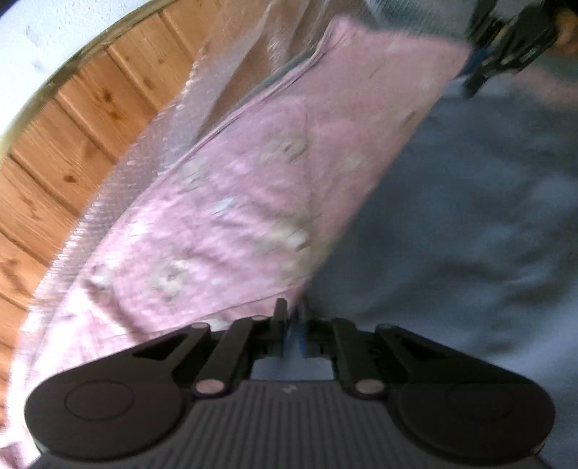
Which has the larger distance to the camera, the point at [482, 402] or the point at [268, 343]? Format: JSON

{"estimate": "point at [268, 343]"}

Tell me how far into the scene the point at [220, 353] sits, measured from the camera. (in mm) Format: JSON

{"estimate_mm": 73}

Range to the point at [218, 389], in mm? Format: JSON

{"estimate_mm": 58}

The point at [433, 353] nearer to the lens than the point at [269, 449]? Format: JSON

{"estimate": false}

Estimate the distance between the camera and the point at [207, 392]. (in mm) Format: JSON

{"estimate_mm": 57}

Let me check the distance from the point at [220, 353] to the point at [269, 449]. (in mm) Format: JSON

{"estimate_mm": 36}

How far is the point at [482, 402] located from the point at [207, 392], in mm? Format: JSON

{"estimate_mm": 68}

